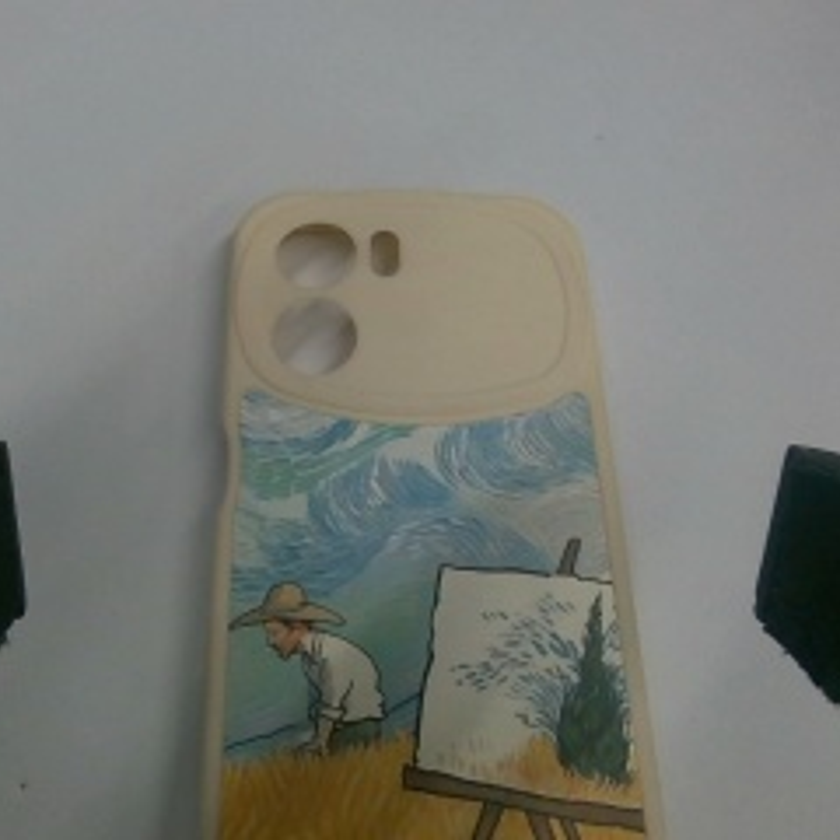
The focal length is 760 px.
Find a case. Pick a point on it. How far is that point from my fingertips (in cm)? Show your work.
Where the fingertips would meet: at (386, 471), depth ≈ 11.4 cm
Case: at (421, 579), depth ≈ 15.2 cm
Forward = object depth - fingertip depth = 15.2 - 11.4 = 3.8 cm
Right of the fingertips ≈ 1.0 cm
Down from the fingertips ≈ 2.4 cm
Distance = √(forward² + right² + down²) = √(3.8² + 1.0² + 2.4²) = 4.6 cm
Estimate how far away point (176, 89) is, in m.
0.209
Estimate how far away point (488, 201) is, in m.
0.186
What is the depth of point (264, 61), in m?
0.214
